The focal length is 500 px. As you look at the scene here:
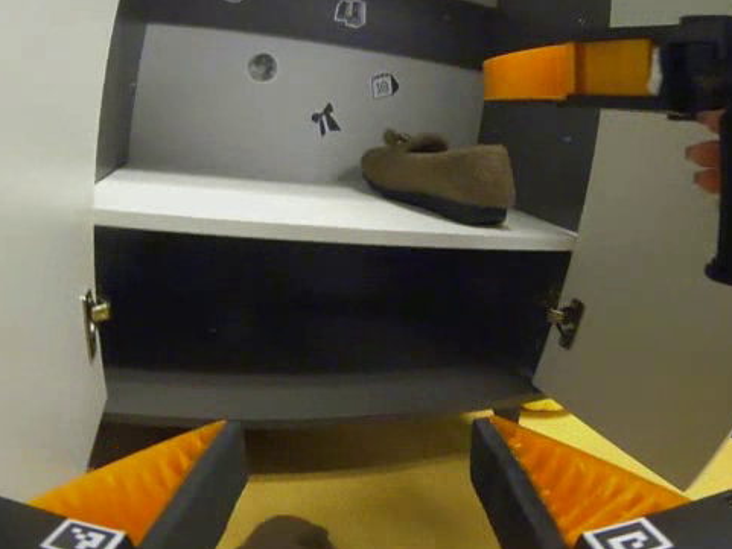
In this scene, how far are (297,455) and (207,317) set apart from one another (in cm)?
22.7

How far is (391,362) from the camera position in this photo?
565 millimetres

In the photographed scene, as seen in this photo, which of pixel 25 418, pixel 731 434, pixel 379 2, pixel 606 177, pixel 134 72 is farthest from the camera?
pixel 379 2

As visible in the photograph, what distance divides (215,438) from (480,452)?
3.24 inches

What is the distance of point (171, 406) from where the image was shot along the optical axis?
41.2cm

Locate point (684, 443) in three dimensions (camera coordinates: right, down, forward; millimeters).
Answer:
(278, 184, 343)

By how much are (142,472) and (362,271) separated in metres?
0.637

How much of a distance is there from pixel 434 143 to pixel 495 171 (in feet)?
0.325

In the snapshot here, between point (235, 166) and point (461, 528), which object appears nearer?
point (461, 528)

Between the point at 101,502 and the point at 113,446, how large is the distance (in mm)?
474

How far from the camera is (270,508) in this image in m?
0.456

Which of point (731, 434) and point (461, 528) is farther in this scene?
point (461, 528)

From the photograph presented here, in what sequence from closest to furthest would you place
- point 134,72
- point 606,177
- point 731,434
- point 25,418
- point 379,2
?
point 25,418 < point 731,434 < point 606,177 < point 134,72 < point 379,2

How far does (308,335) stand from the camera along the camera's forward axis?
602 mm

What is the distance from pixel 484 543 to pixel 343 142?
1.966 feet

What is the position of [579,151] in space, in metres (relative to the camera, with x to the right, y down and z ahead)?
(0.244, -0.151, 0.499)

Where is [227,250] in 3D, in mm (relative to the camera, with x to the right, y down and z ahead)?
(-197, -36, 674)

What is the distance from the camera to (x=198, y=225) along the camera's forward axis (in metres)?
0.359

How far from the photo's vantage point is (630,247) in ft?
1.362

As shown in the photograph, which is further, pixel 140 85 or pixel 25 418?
pixel 140 85

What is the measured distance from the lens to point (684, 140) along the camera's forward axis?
1.127 ft

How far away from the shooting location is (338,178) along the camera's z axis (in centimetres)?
66.6

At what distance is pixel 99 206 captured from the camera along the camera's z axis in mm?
334
